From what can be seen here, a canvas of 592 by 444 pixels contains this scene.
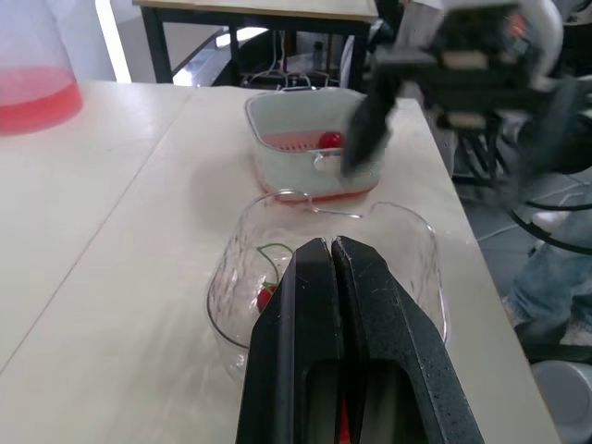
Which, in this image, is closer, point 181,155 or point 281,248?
point 281,248

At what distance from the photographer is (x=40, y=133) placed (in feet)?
1.720

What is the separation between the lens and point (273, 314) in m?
0.066

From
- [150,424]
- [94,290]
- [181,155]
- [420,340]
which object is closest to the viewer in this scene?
[420,340]

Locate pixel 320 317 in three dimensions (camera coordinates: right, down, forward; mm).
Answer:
(4, 16, 63)

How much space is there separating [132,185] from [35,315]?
0.597 feet

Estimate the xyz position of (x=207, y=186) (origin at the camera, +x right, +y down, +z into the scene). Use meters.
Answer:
(-0.104, -0.042, 0.426)

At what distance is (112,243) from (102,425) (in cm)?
17.5

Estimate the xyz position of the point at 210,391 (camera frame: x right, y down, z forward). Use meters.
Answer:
(-0.059, 0.116, 0.249)

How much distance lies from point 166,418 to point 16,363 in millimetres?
125

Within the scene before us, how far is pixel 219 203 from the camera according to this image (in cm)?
40.1

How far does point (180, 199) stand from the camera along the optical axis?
1.339ft

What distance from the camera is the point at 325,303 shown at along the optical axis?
66 mm

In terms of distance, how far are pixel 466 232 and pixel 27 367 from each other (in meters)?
0.404

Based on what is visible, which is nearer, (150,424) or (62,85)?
(150,424)

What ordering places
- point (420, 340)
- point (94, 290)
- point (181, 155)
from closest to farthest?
point (420, 340), point (94, 290), point (181, 155)

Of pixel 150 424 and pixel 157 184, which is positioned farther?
pixel 157 184

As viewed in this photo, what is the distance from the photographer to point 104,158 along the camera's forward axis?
47.4 cm

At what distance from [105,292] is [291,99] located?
0.320 m

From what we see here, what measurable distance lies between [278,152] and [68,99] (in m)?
0.392

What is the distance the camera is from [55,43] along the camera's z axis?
519 millimetres

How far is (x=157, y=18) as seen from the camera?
109.7 centimetres

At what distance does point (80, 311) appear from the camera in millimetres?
296
